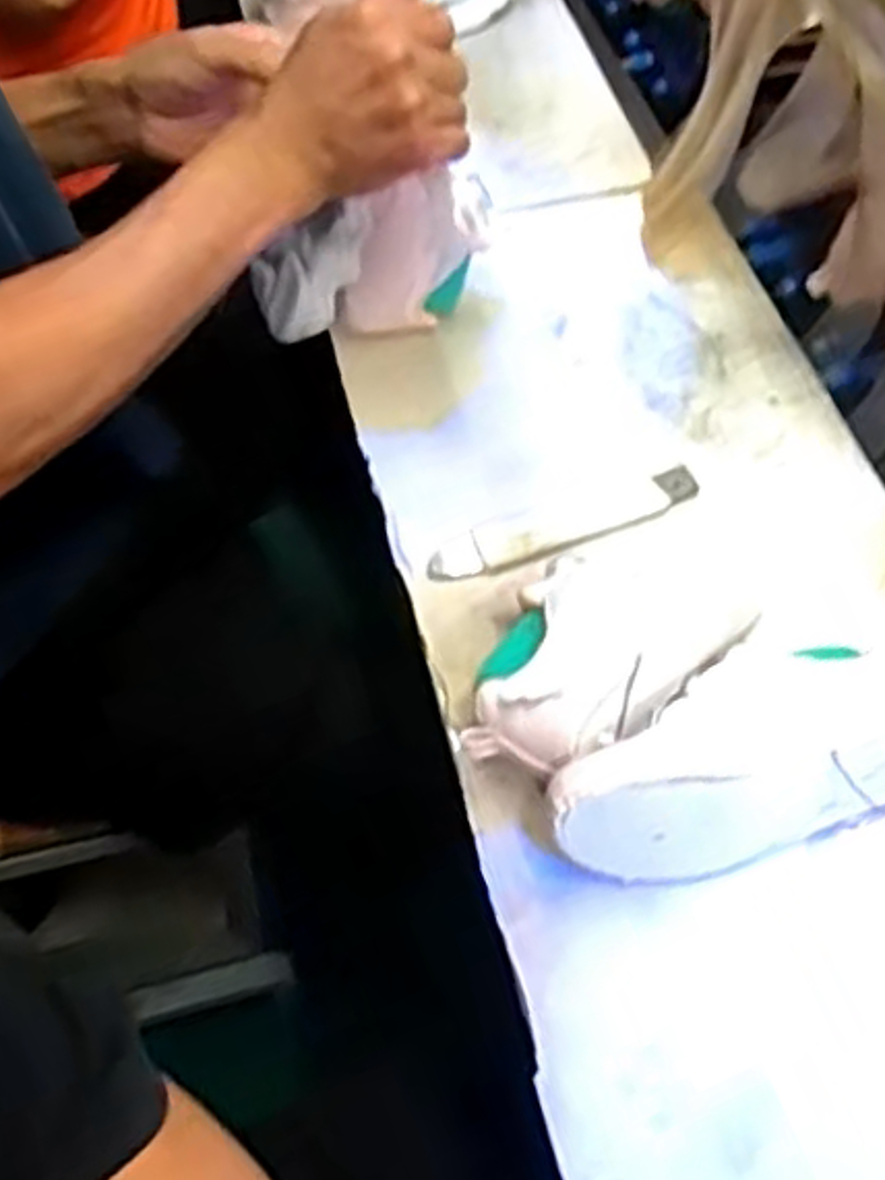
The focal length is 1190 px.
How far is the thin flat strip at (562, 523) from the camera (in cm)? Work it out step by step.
Edges: (426, 570), (698, 482)
Physical size ≈ 16.7 cm
Apparent size = √((698 − 426)² + (570 − 482)²) = 286 px
Distance from the camera = focal length × physical size / apparent size = 1190 × 16.7 / 286 = 69.5 cm
